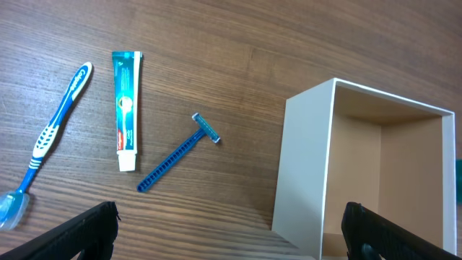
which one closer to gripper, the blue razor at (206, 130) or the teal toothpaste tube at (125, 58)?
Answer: Closest is the blue razor.
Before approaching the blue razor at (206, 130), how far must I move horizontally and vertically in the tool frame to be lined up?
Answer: To line the gripper up with the blue razor at (206, 130) in its own frame, it should move 1.2 in to the left and 2.2 in down.
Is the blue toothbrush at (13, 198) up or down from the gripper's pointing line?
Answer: For pointing at the blue toothbrush at (13, 198), the required vertical shift in the gripper's own frame is down.
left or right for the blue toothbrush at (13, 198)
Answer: That's left.
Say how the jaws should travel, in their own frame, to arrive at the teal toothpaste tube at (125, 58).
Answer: It's 5.0 in to the left, 1.0 in up and 8.6 in forward in the gripper's frame.
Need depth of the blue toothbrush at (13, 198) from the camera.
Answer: Approximately 9.0 in.
